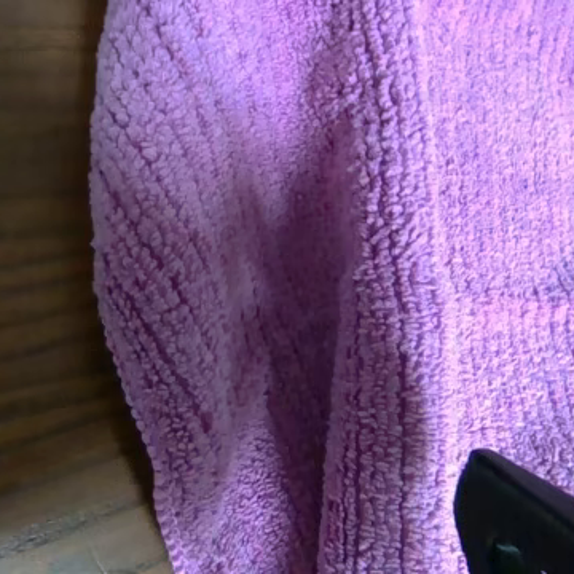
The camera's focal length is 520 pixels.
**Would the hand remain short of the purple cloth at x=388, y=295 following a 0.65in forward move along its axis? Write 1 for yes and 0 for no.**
1

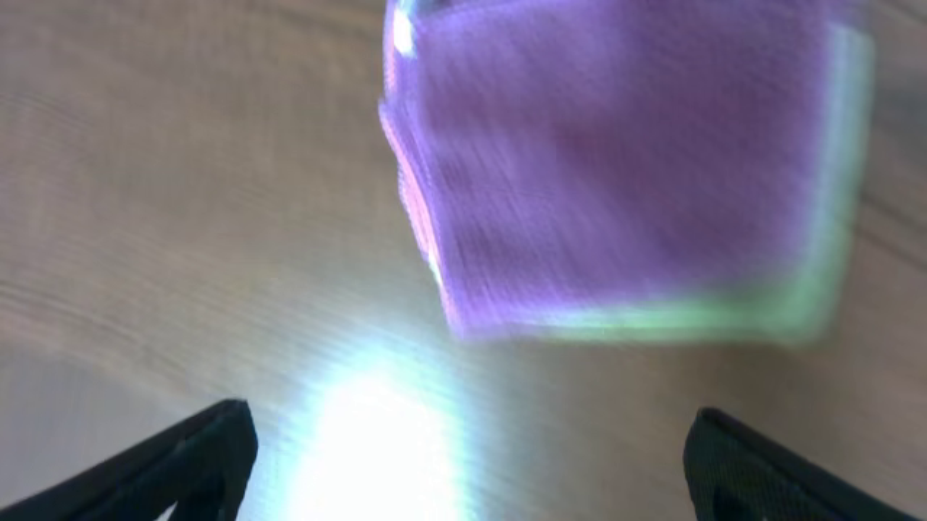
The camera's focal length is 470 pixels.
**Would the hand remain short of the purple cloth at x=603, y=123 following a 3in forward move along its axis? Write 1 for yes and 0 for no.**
1

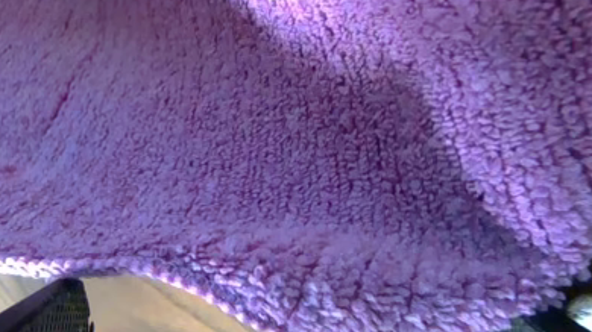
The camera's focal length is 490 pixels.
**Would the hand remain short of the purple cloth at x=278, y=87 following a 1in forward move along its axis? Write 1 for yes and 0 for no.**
1

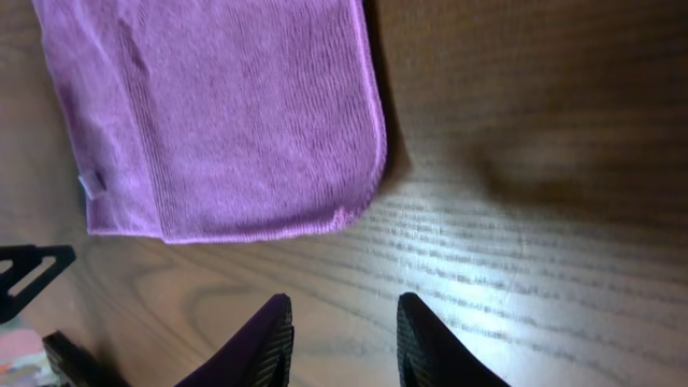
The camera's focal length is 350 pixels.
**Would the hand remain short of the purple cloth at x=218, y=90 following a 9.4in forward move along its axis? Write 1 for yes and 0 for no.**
0

